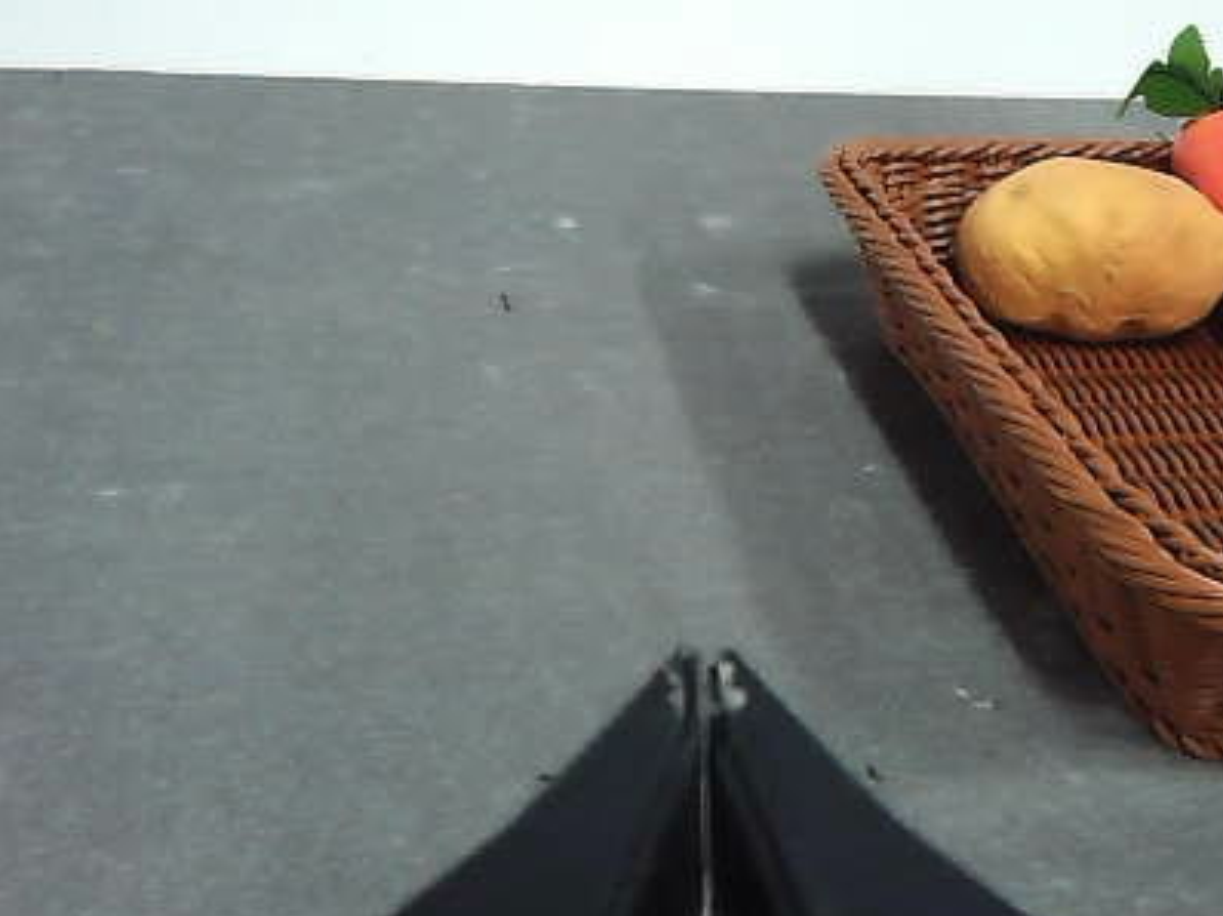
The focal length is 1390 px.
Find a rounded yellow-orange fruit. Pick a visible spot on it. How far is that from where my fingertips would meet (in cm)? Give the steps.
Where the fingertips would meet: pixel (704, 698), depth ≈ 13.3 cm
Rounded yellow-orange fruit: pixel (1083, 247), depth ≈ 46.2 cm
Ahead = object depth − fingertip depth = 46.2 − 13.3 = 32.9 cm
Right of the fingertips ≈ 12.5 cm
Down from the fingertips ≈ -8.3 cm
Distance = √(ahead² + right² + down²) = √(32.9² + 12.5² + (-8.3)²) = 36.2 cm
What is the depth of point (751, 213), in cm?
60.6
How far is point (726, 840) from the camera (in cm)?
10.7
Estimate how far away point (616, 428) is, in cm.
43.6
